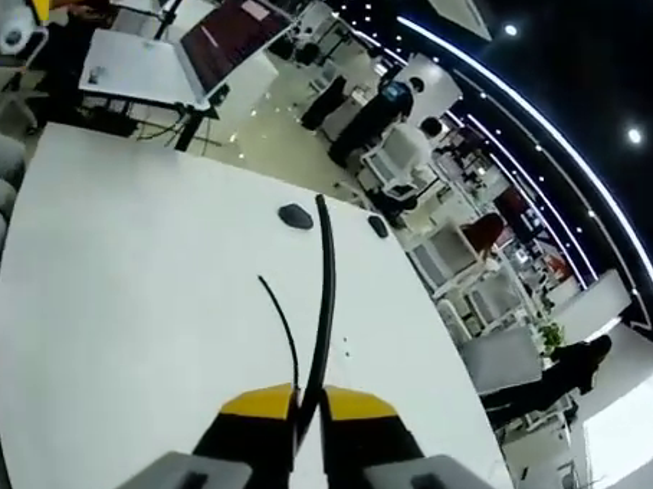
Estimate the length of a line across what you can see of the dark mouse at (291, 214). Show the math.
Real size ≈ 8.9 cm
Edge pixels: (282, 206), (309, 229)
Size in pixels = √((309 − 282)² + (229 − 206)²) = 35 px
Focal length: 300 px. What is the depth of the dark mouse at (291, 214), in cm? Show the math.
Distance = focal length × real size ÷ size in pixels = 300 × 8.9 ÷ 35 = 76.3 cm
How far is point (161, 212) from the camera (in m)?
0.491
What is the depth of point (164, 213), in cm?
49.2
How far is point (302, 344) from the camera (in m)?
0.525
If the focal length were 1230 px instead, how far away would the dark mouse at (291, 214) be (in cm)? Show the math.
Distance = focal length × real size ÷ size in pixels = 1230 × 8.9 ÷ 35 = 312.8 cm
